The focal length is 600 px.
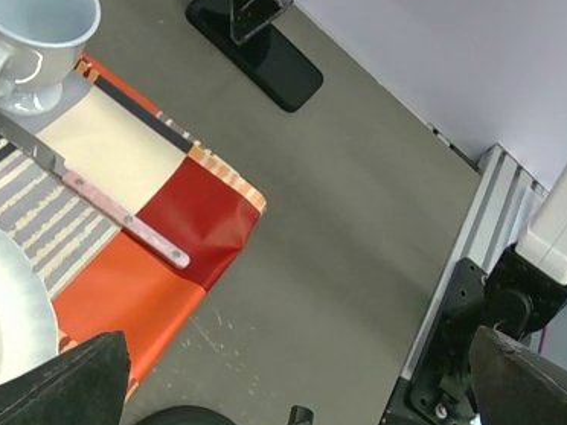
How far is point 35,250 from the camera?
42.9cm

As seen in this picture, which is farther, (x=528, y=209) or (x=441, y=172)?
(x=528, y=209)

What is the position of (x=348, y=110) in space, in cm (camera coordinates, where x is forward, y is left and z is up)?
(67.9, -7.3, 11.3)

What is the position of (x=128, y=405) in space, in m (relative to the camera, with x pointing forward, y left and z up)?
(0.410, 0.109, -0.136)

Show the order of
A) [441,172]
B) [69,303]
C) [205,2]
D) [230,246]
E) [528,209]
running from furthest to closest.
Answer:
[528,209]
[441,172]
[205,2]
[230,246]
[69,303]

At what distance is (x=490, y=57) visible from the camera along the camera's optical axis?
2.377 ft

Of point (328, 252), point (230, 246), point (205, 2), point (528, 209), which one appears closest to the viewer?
point (230, 246)

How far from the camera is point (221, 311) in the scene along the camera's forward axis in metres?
0.48

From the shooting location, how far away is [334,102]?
67.2 cm

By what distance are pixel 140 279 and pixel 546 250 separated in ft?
1.04

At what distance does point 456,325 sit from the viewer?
56.3 cm

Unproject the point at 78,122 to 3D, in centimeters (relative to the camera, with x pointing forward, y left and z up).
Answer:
(49.5, 16.7, 7.2)

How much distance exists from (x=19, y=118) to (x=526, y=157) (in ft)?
2.00

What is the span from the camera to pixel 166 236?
0.48 meters

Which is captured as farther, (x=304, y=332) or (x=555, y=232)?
(x=304, y=332)

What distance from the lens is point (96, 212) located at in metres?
0.47

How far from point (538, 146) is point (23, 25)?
608 mm

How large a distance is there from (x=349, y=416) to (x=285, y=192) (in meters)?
0.22

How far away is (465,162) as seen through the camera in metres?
0.74

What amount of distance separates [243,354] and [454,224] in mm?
323

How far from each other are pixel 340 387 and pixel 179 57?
1.135 ft

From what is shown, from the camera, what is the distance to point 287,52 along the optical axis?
65.4 centimetres
